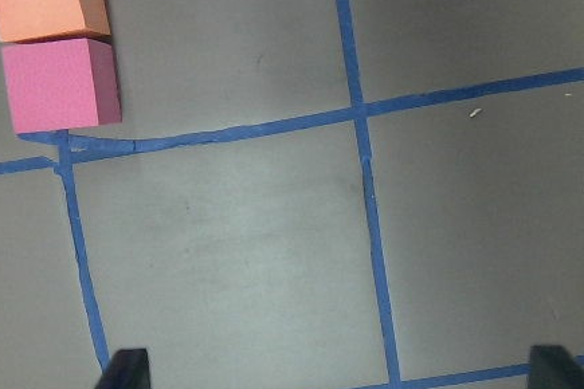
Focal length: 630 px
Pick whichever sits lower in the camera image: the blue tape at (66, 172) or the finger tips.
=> the finger tips
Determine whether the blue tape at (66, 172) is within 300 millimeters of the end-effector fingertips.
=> no
